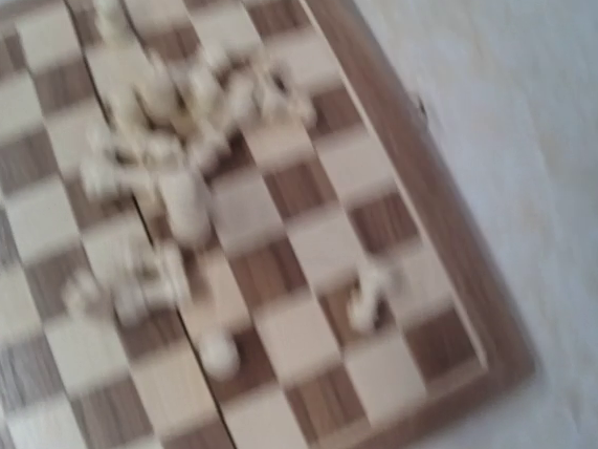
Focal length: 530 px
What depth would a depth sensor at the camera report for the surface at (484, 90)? around 31.0cm
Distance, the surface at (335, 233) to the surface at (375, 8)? around 15.7cm
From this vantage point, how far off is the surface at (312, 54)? around 27.2cm
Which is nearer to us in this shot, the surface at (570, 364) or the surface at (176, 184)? the surface at (176, 184)
